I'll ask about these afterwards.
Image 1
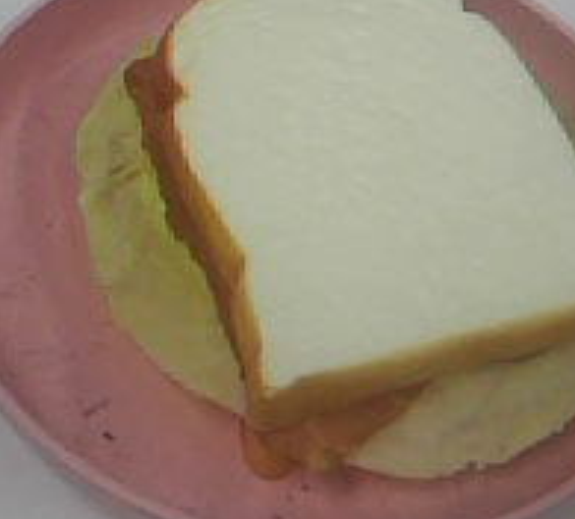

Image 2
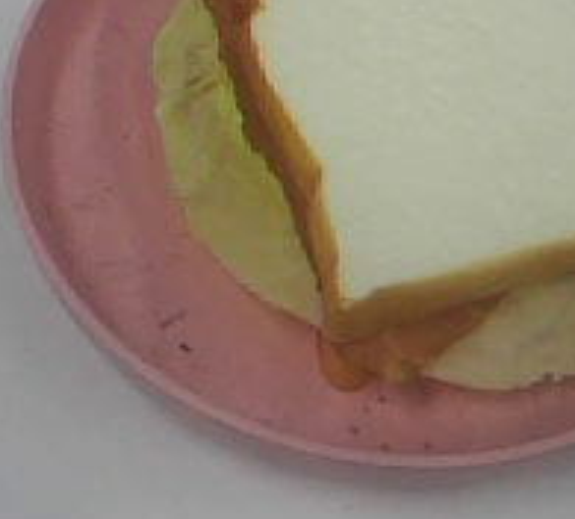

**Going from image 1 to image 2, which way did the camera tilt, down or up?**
down

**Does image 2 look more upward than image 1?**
no

